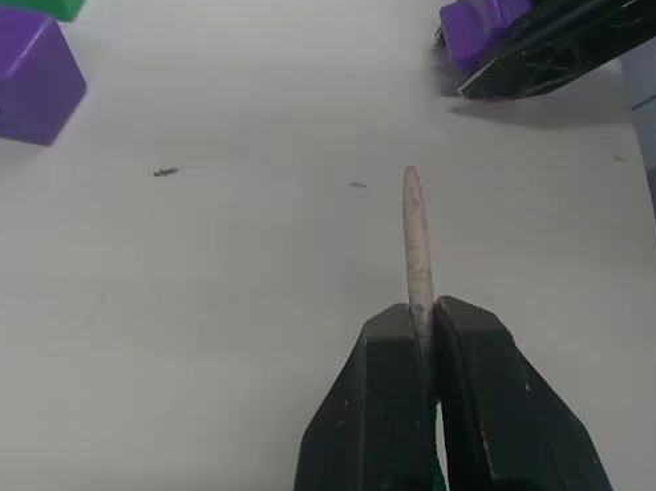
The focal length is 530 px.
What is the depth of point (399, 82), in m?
0.196
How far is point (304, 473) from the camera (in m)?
0.063
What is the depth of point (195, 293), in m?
0.143
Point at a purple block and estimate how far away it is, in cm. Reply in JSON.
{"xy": [19, 82], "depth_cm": 14.6}
